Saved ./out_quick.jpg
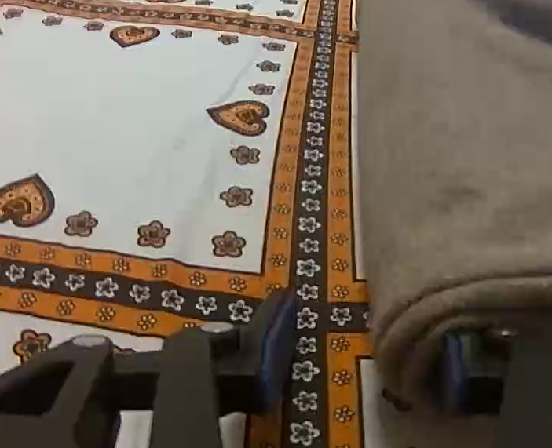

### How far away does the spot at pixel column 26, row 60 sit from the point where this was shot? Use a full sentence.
The spot at pixel column 26, row 60 appears at a camera distance of 25.6 cm.

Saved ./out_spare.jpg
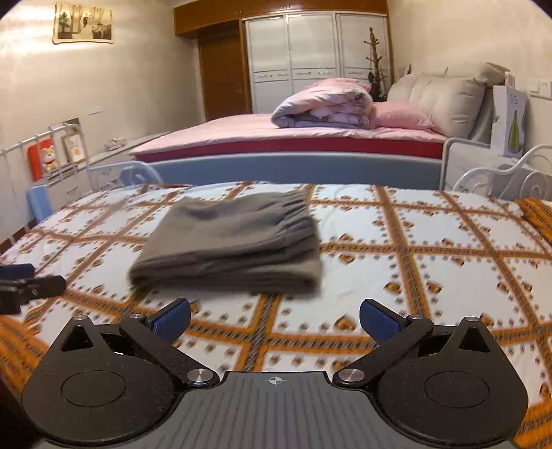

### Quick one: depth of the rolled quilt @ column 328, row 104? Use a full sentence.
In camera coordinates, the rolled quilt @ column 328, row 104 has a depth of 121.8 cm.

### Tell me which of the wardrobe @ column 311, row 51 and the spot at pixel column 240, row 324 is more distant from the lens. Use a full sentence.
Comparing how far the wardrobe @ column 311, row 51 and the spot at pixel column 240, row 324 are from the camera, the farther is the wardrobe @ column 311, row 51.

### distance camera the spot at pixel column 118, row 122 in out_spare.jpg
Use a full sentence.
Along the camera's viewing axis, the spot at pixel column 118, row 122 in out_spare.jpg is 246.0 cm out.

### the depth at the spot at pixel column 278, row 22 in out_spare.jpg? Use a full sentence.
The range from the camera to the spot at pixel column 278, row 22 in out_spare.jpg is 290.2 cm.

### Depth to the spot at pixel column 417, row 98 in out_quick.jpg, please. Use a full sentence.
The range from the camera to the spot at pixel column 417, row 98 in out_quick.jpg is 18.2 cm.

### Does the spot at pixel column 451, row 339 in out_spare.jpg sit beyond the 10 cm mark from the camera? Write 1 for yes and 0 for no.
0

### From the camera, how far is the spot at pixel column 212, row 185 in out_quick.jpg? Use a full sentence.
The spot at pixel column 212, row 185 in out_quick.jpg lies at roughly 20.7 cm from the camera.

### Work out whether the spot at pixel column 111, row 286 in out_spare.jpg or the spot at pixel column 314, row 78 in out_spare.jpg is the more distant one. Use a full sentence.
Of the spot at pixel column 111, row 286 in out_spare.jpg and the spot at pixel column 314, row 78 in out_spare.jpg, the one with the larger depth is the spot at pixel column 314, row 78 in out_spare.jpg.

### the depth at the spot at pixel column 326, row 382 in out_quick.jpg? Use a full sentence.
Seen from the camera, the spot at pixel column 326, row 382 in out_quick.jpg lies at a depth of 15.3 cm.

